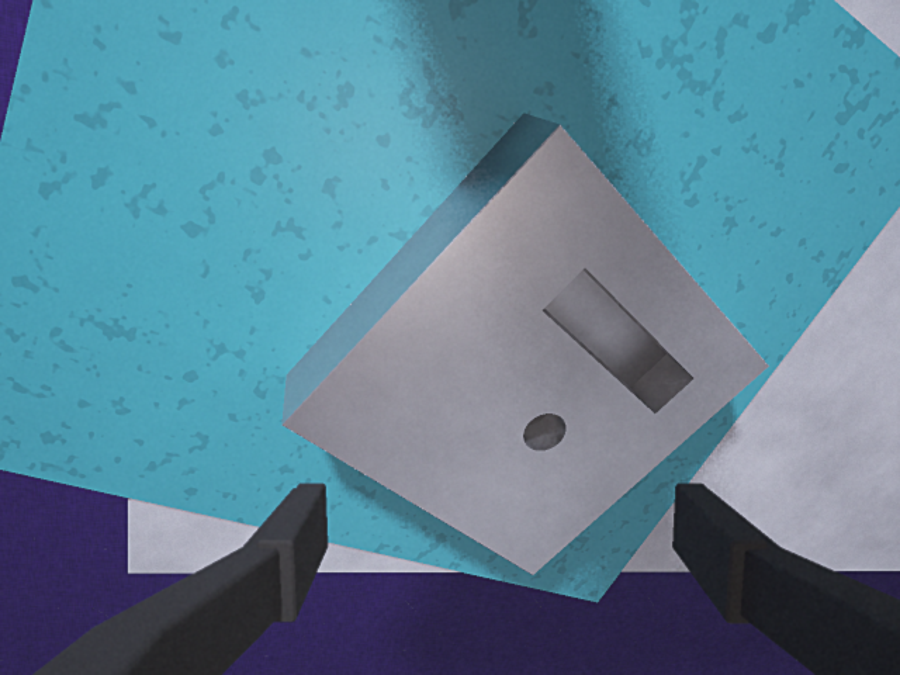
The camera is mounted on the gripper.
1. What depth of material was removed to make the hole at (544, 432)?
Approx. 0.9 inches.
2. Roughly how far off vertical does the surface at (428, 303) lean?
Approx. 90°.
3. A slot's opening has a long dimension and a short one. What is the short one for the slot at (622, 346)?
Approx. 1.1 inches.
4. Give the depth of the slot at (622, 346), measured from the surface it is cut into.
Approx. 1.1 inches.
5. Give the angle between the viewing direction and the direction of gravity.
Approx. 29°.
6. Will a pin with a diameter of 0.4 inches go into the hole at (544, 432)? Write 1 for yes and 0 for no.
1
